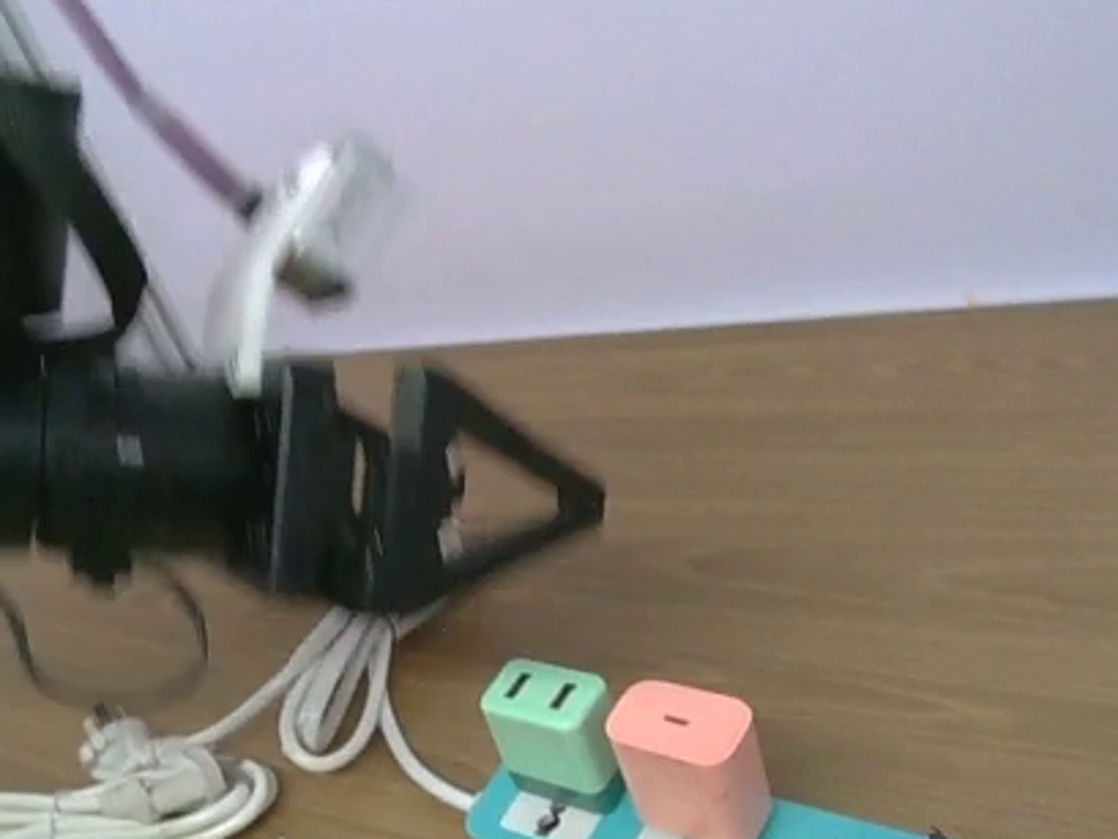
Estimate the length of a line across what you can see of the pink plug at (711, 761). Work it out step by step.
Real span ≈ 4.4 cm
Edge pixels: (626, 781), (759, 750)
Apparent span = sqrt((759 - 626)^2 + (781 - 750)^2) = 137 px
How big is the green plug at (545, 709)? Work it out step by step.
Real span ≈ 4.7 cm
Edge pixels: (540, 662), (556, 795)
Apparent span = sqrt((556 - 540)^2 + (795 - 662)^2) = 134 px
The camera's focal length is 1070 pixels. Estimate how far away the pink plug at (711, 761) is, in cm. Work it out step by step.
Depth = focal length * real span / apparent span = 1070 * 4.4 / 137 = 34.4 cm
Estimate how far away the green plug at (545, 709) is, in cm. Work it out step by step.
Depth = focal length * real span / apparent span = 1070 * 4.7 / 134 = 37.5 cm
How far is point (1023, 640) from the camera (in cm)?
39.5
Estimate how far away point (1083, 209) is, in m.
0.552
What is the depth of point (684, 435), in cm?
58.5
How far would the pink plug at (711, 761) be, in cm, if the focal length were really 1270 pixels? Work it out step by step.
Depth = focal length * real span / apparent span = 1270 * 4.4 / 137 = 40.8 cm
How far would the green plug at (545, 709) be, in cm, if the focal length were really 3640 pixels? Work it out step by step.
Depth = focal length * real span / apparent span = 3640 * 4.7 / 134 = 127.7 cm
